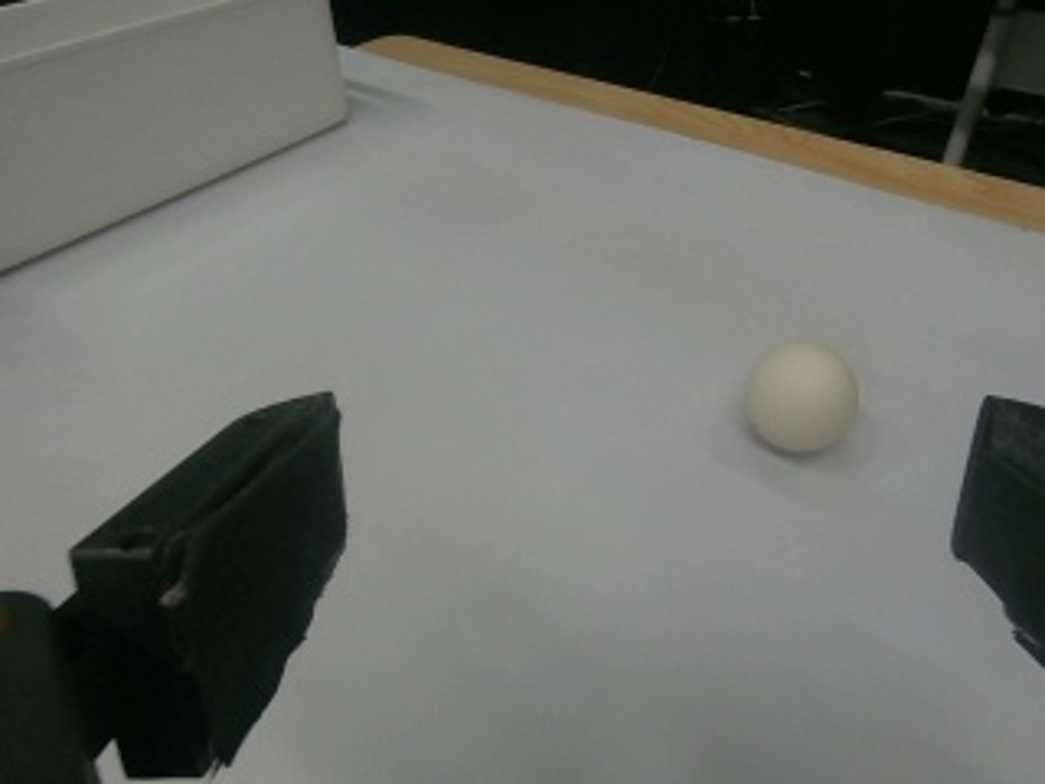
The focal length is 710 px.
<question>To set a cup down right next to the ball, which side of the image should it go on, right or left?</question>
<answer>right</answer>
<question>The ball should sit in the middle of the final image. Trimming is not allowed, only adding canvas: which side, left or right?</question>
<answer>right</answer>
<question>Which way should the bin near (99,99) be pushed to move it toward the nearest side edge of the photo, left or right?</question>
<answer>left</answer>
